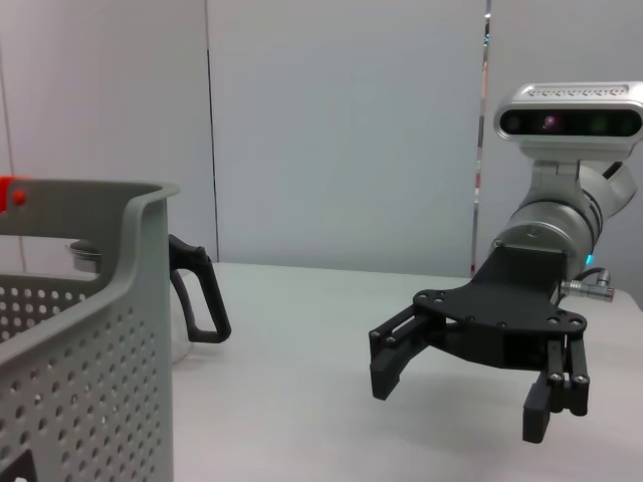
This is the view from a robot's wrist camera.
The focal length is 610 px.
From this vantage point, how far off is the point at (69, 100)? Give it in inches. I'd say 25.2 in.
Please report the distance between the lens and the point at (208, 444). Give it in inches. Estimated at 17.4 in.
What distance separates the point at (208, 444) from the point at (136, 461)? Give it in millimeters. Looks like 140 mm.
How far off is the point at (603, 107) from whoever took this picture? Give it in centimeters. It's about 36.8 cm away.
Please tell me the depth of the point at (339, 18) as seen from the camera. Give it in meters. The camera is 0.882 m from the point at (339, 18).
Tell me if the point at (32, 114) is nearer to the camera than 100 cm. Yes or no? Yes.
